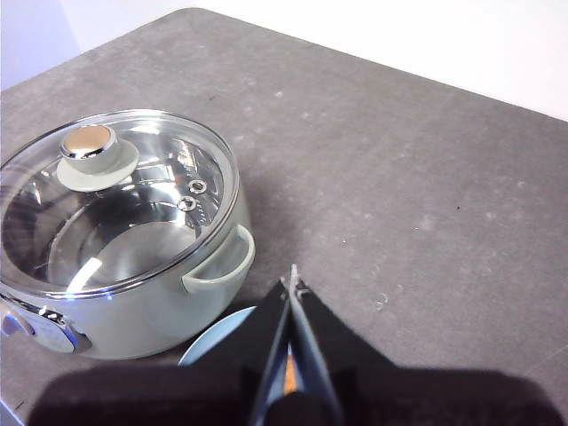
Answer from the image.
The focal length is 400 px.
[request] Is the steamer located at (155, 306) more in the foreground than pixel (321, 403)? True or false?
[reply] False.
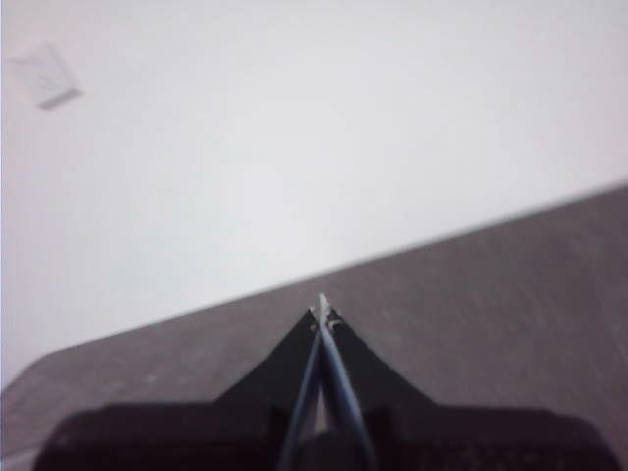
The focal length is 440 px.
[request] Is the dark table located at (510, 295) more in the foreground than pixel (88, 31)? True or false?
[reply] True.
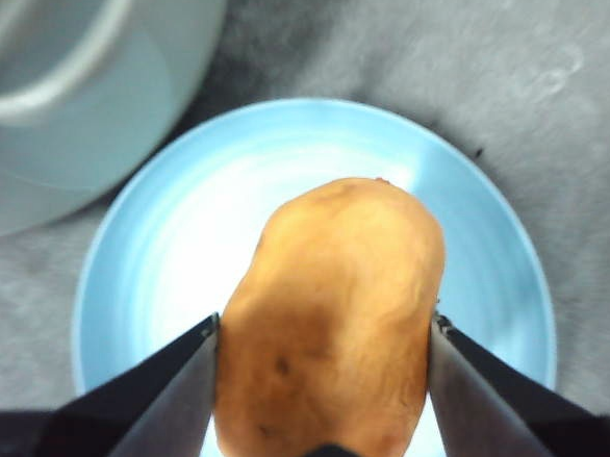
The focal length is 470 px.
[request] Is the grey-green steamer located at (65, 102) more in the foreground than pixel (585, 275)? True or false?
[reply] True.
